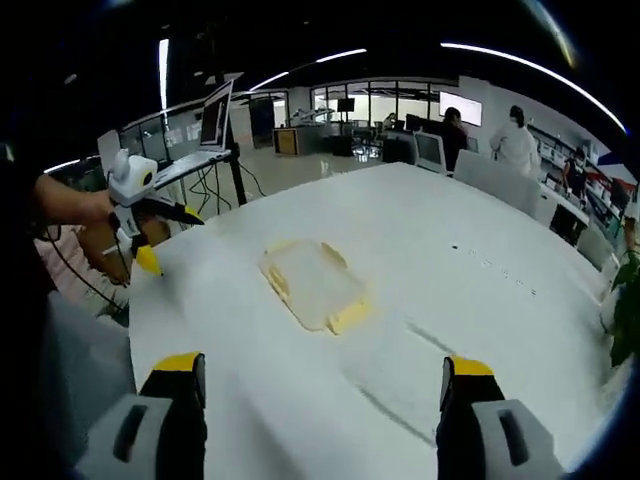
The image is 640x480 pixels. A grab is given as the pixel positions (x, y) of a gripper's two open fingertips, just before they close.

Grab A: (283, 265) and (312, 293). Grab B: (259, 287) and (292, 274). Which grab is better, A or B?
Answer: B

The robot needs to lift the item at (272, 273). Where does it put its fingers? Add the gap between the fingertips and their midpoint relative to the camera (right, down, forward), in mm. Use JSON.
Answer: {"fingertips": [[271, 292], [290, 283]], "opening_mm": 32, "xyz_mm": [-59, 45, 299]}

